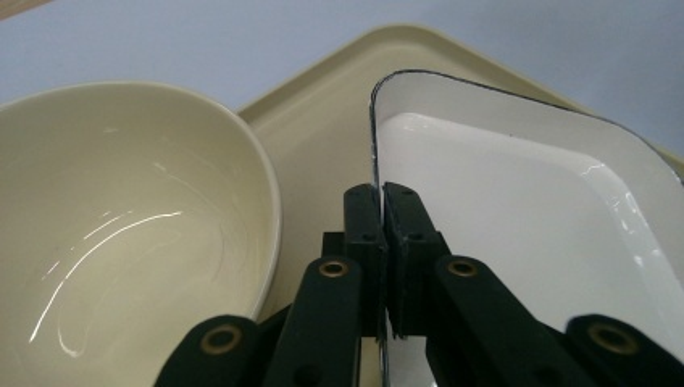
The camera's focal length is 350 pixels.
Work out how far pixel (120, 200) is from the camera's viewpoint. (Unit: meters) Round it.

0.15 m.

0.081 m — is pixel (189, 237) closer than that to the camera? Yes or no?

No.

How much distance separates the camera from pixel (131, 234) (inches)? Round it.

6 in.

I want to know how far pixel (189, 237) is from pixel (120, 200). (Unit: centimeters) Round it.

3 cm.

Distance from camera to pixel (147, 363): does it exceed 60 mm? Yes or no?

Yes.

